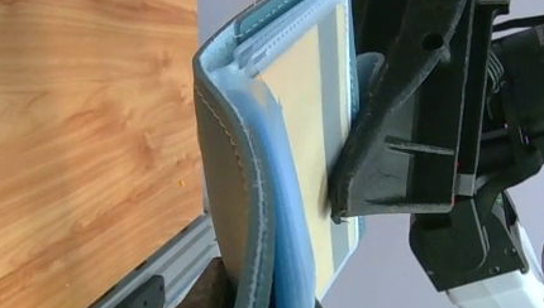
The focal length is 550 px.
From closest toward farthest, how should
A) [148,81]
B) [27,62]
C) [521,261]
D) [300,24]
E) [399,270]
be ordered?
1. [300,24]
2. [521,261]
3. [27,62]
4. [148,81]
5. [399,270]

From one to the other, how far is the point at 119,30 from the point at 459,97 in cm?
37.0

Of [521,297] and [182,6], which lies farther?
[182,6]

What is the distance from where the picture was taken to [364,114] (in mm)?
180

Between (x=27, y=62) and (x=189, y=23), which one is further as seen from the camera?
(x=189, y=23)

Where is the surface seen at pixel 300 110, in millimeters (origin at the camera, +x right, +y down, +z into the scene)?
(7, -11, 140)

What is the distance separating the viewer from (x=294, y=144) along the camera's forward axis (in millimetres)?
140

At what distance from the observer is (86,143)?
1.508 feet

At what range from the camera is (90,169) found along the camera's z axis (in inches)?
18.35

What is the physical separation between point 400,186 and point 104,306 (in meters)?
0.37

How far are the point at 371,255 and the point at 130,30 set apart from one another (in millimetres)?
431

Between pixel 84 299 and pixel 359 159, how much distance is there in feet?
1.21

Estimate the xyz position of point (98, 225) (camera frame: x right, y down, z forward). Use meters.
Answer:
(-0.155, 0.064, 0.477)

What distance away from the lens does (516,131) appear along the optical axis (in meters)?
0.30

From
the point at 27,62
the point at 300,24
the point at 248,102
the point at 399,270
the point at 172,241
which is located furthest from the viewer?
the point at 399,270

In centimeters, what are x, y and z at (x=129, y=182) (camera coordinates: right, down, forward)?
(-14.1, 2.9, 53.7)

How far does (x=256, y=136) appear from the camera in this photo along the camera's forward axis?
9.0 cm

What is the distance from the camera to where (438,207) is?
208 millimetres

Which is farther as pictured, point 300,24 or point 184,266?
point 184,266

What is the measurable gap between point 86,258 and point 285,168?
16.42 inches

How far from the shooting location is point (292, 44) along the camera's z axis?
13.3 cm

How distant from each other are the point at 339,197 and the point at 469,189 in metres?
0.09

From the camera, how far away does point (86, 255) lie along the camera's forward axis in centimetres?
46.2
